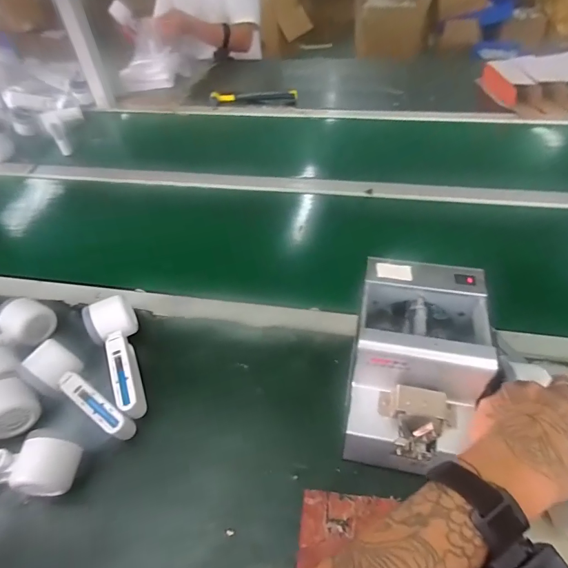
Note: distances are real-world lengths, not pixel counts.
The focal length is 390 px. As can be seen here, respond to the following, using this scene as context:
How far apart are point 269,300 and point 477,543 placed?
1458mm

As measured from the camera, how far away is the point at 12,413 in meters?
0.45

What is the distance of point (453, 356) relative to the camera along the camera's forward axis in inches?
13.75

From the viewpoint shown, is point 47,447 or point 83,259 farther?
point 83,259

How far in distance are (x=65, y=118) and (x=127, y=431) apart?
2.993 ft

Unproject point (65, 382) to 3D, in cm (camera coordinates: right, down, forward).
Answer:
(-25.9, 11.6, 46.0)

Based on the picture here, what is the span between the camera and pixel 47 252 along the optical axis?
3.975ft

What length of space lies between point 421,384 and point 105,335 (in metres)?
0.39

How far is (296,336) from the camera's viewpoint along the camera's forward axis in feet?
1.77

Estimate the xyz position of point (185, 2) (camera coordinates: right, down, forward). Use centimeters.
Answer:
(-36.1, -102.7, 141.6)

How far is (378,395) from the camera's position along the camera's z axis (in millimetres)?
392

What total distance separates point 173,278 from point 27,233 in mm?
484

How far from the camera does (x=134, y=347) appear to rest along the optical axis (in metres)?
0.52

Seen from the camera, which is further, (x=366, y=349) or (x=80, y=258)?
(x=80, y=258)

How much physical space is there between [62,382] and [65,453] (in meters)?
0.09

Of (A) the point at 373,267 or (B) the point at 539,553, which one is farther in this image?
(A) the point at 373,267

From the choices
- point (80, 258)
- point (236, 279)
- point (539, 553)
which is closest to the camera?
point (539, 553)

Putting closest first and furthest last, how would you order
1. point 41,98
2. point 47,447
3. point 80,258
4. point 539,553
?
point 539,553 < point 47,447 < point 41,98 < point 80,258

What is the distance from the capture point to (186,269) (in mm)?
1496

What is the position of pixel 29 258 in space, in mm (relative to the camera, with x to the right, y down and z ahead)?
(-770, -78, 1173)

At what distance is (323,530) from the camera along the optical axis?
0.35 m

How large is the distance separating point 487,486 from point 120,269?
1.32 metres

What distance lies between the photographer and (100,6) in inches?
46.97
